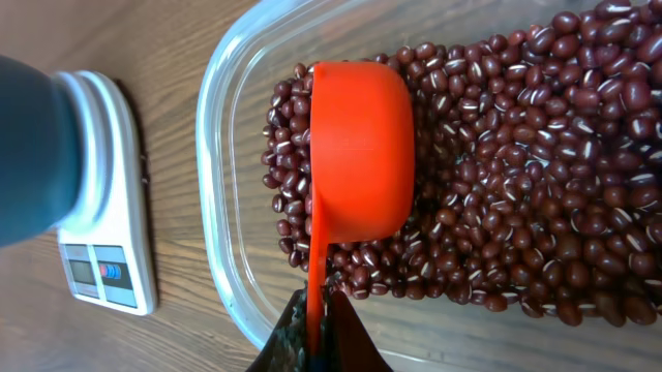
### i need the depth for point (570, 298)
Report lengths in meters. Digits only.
0.095

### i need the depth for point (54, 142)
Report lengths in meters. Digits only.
0.246

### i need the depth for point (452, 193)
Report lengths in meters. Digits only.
0.126

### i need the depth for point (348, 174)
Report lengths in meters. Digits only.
0.098

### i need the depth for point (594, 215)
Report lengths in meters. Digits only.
0.095

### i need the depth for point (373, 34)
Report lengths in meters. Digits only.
0.162

